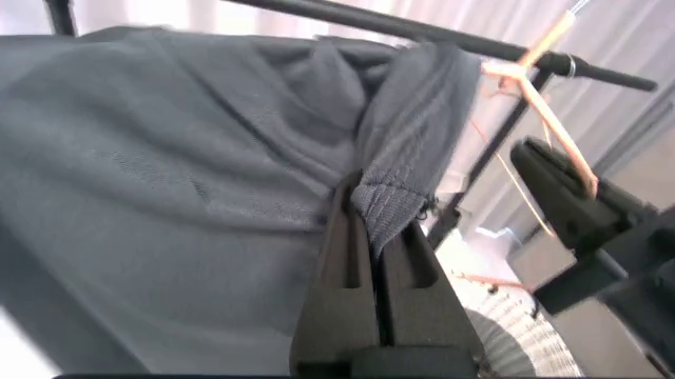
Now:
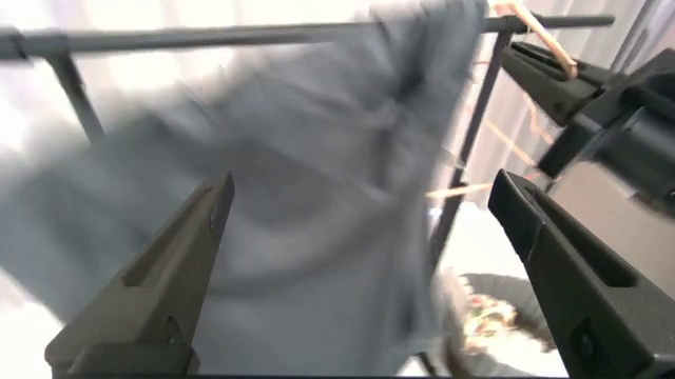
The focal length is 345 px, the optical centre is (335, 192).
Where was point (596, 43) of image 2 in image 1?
[620, 105]
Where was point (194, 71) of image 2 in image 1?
[210, 20]
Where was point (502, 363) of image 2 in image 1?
out of view
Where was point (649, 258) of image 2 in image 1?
[609, 326]
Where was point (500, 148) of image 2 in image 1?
[497, 183]
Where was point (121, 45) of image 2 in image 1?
out of view
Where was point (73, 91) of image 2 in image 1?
[53, 4]
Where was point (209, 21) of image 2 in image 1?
out of view
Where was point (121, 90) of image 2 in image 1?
[126, 19]
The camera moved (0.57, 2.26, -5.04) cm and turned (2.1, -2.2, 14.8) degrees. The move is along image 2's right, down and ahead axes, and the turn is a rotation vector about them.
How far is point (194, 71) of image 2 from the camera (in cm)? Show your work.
Same point in image 1: (210, 20)
Lens distortion: small
Corrected for the turn = (210, 20) rotated by (-2.1, 2.2, -14.8) degrees = (190, 72)
Parallax in x = 190 - 194 = -4 px, too small to triangulate
Estimated depth ≈ 100.6 cm
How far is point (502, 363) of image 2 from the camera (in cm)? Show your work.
Same point in image 1: out of view, so can't triangulate
Estimated depth ≈ 91.9 cm
